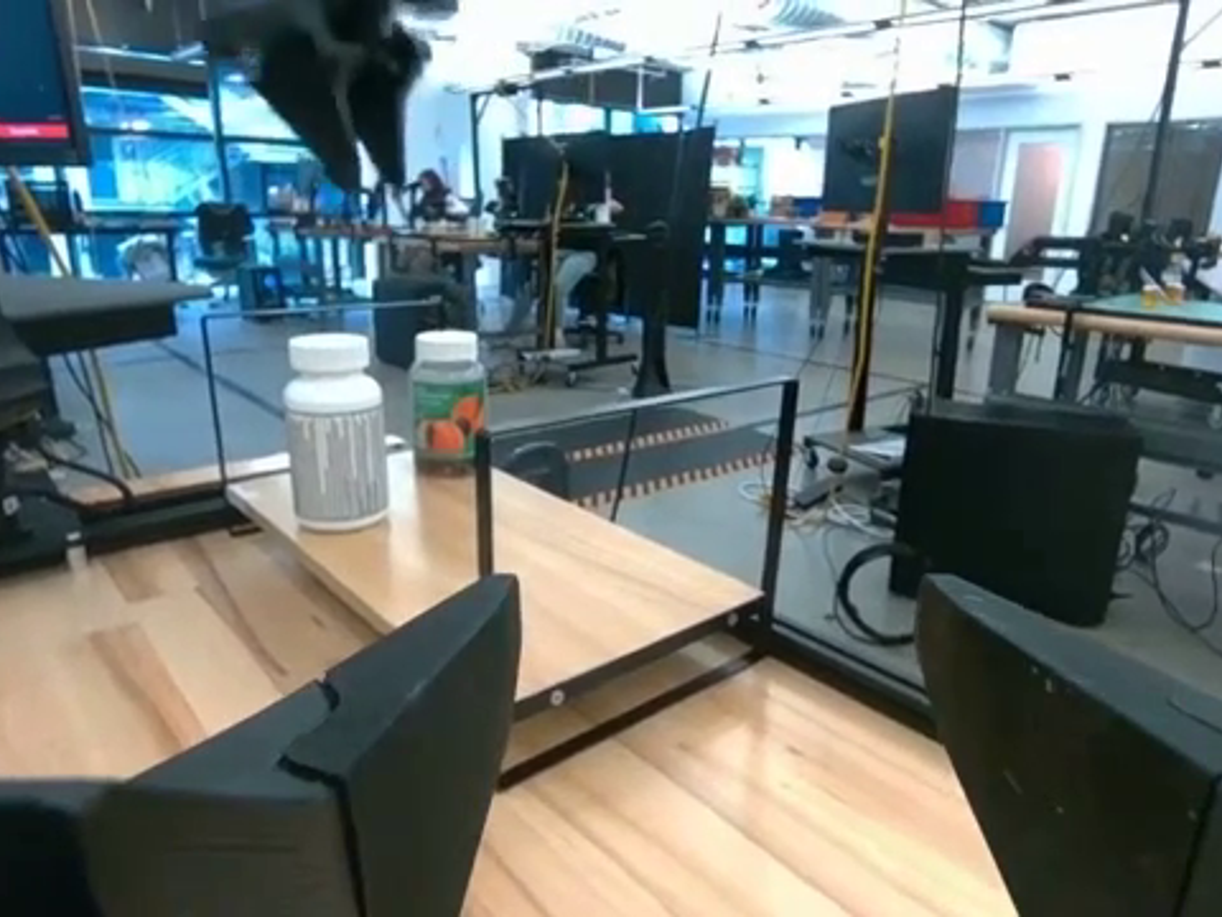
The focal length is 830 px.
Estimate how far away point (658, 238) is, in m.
3.951
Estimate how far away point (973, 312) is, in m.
3.031
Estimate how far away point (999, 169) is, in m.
4.337
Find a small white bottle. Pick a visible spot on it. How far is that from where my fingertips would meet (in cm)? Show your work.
Where the fingertips would meet: pixel (730, 604), depth ≈ 10.9 cm
Small white bottle: pixel (332, 393), depth ≈ 55.4 cm
Forward = object depth - fingertip depth = 55.4 - 10.9 = 44.5 cm
Right of the fingertips ≈ -22.4 cm
Down from the fingertips ≈ -6.6 cm
Straight-line distance = sqrt(forward^2 + right^2 + down^2) = sqrt(44.5^2 + (-22.4)^2 + (-6.6)^2) = 50.3 cm
